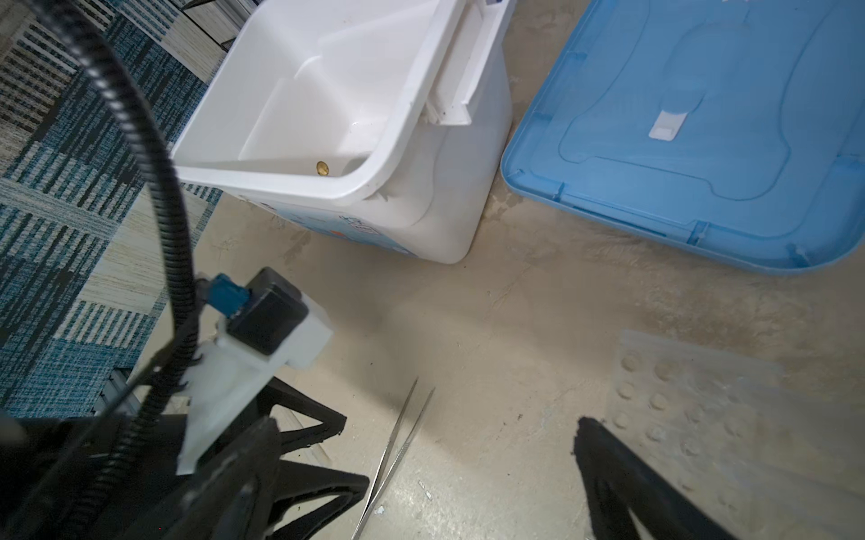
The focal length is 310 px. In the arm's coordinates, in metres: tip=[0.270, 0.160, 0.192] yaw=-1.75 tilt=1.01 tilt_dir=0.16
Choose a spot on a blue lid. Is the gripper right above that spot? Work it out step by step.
Blue lid: pixel (689, 133)
Where the gripper would land: (533, 431)
Gap right in the image ~ 0.159 m
Gap up in the image ~ 0.205 m
Image right, in the arm's axes = (cos(yaw), sin(yaw)) = (cos(-1.75), sin(-1.75)) = (-0.178, -0.984)
Image up, in the arm's axes = (-sin(yaw), cos(yaw)) = (0.984, -0.178)
Move = gap right * image right + gap up * image up = 0.159 * (-0.178, -0.984) + 0.205 * (0.984, -0.178) = (0.173, -0.193) m
Target = tip + move = (0.270, 0.160) + (0.173, -0.193) = (0.443, -0.033) m
Distance to move = sqrt(0.173**2 + (-0.193)**2) = 0.259 m
Lined up (within 0.02 m)? 0.259 >= 0.02, so no
